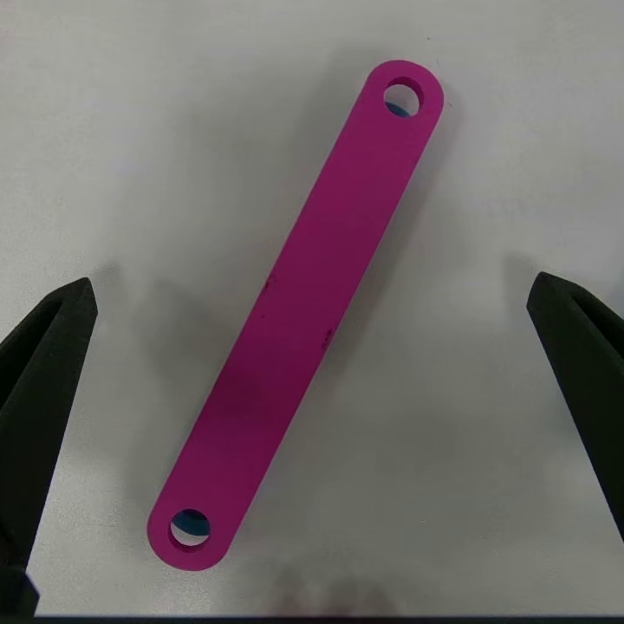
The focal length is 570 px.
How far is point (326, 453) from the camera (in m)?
0.142
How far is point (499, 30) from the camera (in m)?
0.150
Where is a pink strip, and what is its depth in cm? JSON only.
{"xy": [282, 343], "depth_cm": 13.2}
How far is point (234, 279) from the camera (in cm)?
14.3
